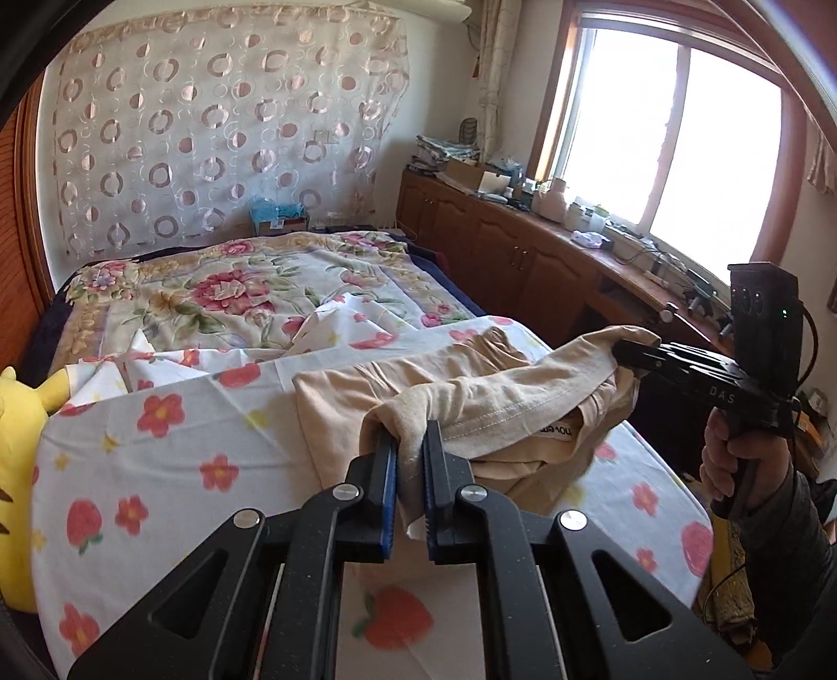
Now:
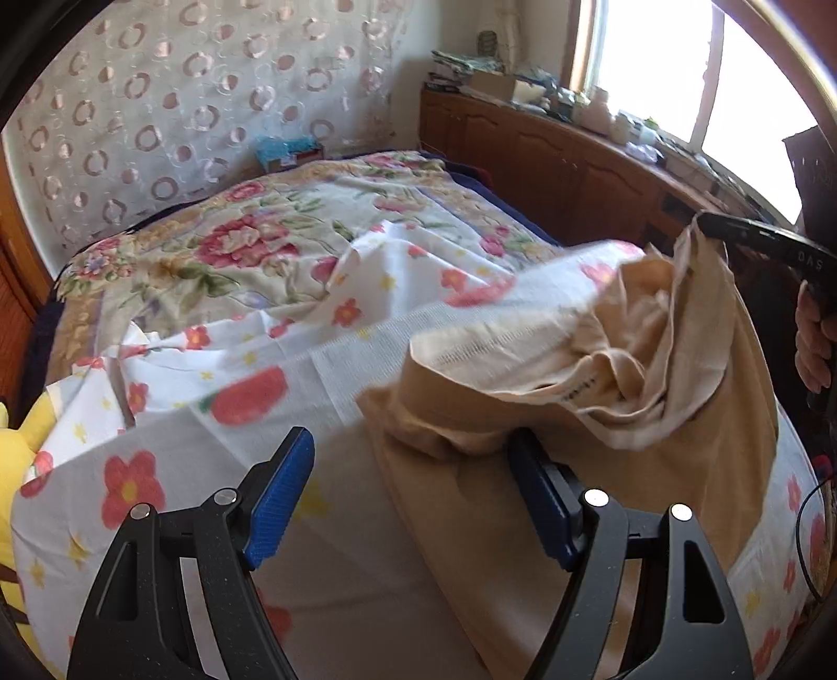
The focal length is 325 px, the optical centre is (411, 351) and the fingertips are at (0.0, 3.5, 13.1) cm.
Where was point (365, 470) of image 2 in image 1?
[291, 411]
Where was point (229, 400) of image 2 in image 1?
[227, 376]
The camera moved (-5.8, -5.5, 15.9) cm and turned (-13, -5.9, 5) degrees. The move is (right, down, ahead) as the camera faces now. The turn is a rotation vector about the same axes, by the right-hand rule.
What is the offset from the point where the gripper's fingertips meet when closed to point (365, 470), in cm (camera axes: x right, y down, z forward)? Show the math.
Match in image 1: (291, 411)
Lens distortion: small
Without the rotation = (291, 411) rotated by (13, 5.9, -5) degrees = (332, 344)
Shift in y = 344 - 470 = -126 px
Pixels from centre = 344 - 351 = -7 px
Depth = (focal length * move down - pixels from centre * move ahead) / shift = (325 * (-5.5) - (-7) * 15.9) / (-126) = (-1787.5 - (-111.3)) / (-126) = -1676.2 / (-126) = 13.3 cm
Right of the camera ≈ -2.0 cm
Down from the camera ≈ 5.1 cm
Offset = (right, down, depth) - fingertips = (-2.0, 5.1, 13.3) - (0.0, 3.5, 13.1) = (-2.0, 1.6, 0.2) cm
Between the fingers? maybe
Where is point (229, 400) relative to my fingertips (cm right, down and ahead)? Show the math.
Match in image 1: (227, 376)
Lens distortion: large, but it mostly cancels out here
Without the rotation = (227, 376) rotated by (13, 5.9, -5) degrees = (268, 316)
Shift in y = 316 - 400 = -84 px
Pixels from centre = 316 - 351 = -35 px
Depth = (focal length * move down - pixels from centre * move ahead) / shift = (325 * (-5.5) - (-35) * 15.9) / (-84) = (-1787.5 - (-556.5)) / (-84) = -1231 / (-84) = 14.7 cm
Right of the camera ≈ -9.4 cm
Down from the camera ≈ 2.5 cm
Offset = (right, down, depth) - fingertips = (-9.4, 2.5, 14.7) - (0.0, 3.5, 13.1) = (-9.4, -1.0, 1.6) cm
Between the fingers? no
